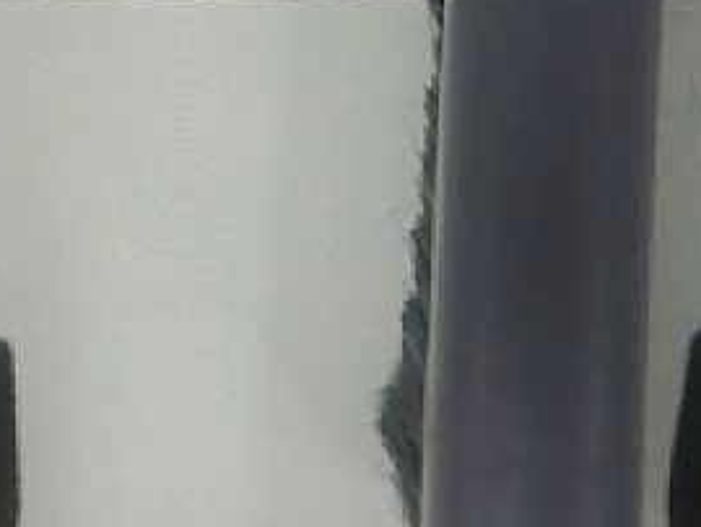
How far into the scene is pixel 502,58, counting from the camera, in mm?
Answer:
177 millimeters
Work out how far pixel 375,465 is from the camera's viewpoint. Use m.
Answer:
0.293 meters
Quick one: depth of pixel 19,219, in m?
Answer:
0.291 meters
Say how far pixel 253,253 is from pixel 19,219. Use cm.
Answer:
5.3 centimeters
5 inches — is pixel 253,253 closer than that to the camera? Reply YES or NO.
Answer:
NO
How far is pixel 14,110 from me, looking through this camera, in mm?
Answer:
285 millimeters
